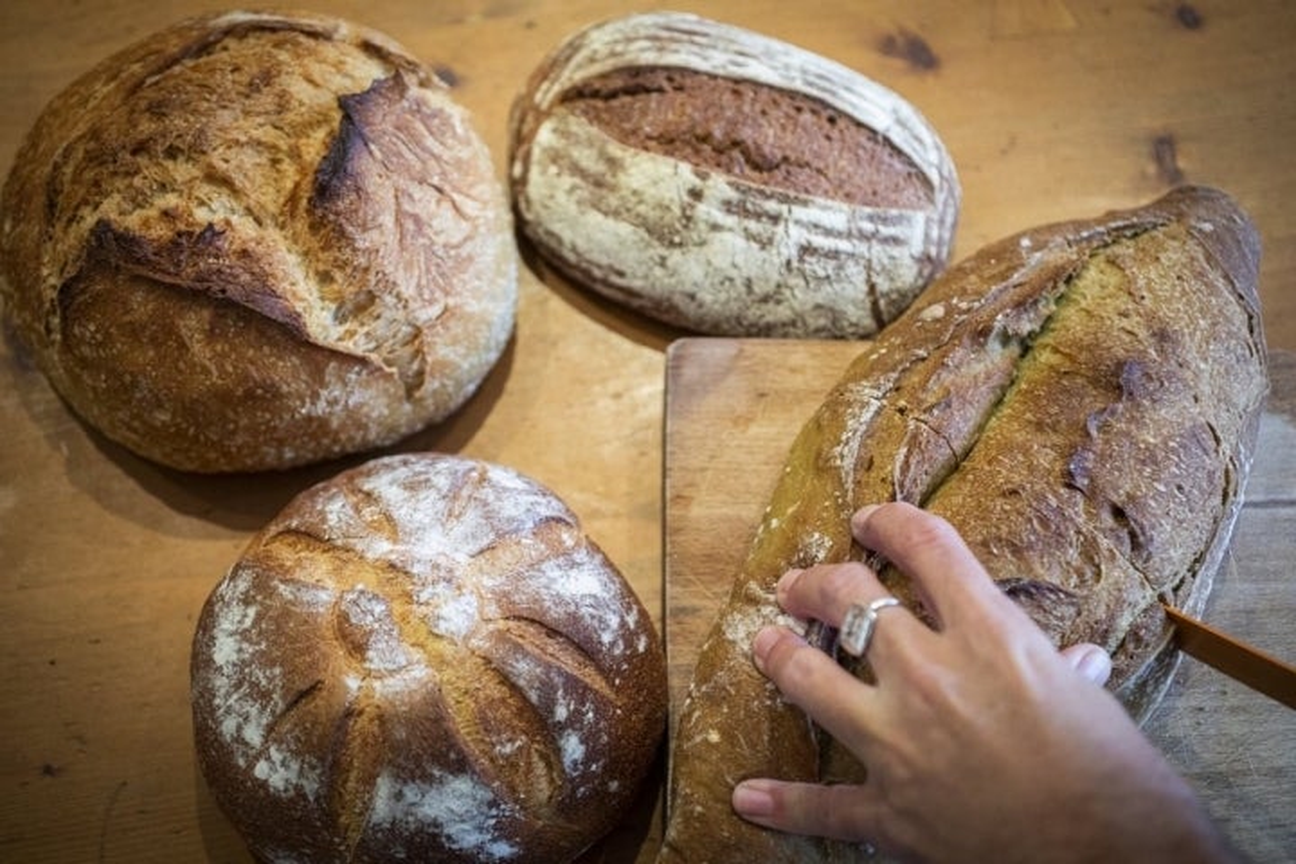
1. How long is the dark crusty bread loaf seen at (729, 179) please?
24.0cm end to end.
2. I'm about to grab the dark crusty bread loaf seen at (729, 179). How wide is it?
Probably around 15.8cm.
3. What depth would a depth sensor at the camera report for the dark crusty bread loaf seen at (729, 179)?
It's 74.4cm away.
